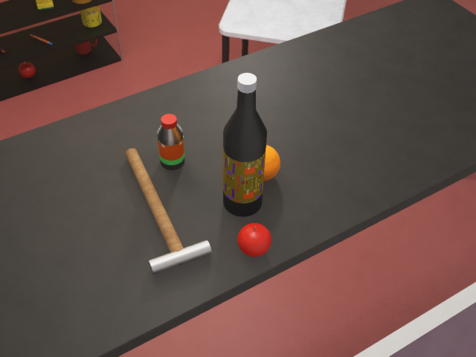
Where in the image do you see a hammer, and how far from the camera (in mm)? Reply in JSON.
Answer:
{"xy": [163, 223], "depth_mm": 1094}

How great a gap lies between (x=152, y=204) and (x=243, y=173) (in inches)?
7.76

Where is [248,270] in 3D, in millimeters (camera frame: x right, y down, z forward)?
(19, 163, 1059)

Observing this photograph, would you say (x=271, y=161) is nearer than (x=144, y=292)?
No

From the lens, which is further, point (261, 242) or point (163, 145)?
point (163, 145)

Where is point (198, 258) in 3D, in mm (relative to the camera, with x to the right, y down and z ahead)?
(-71, 143, 1062)

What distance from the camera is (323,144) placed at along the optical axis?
1.28 metres

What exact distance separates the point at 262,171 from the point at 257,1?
4.529ft

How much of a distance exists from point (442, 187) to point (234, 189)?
0.45m

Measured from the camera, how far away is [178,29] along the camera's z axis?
2961 millimetres

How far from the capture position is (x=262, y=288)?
1956mm

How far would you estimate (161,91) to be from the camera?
139.1 centimetres

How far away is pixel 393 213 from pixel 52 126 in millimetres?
747

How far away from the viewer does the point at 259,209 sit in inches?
45.36

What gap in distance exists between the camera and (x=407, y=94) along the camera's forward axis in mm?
1401

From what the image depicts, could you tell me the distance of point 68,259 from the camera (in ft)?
3.50

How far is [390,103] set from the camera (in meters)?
1.38
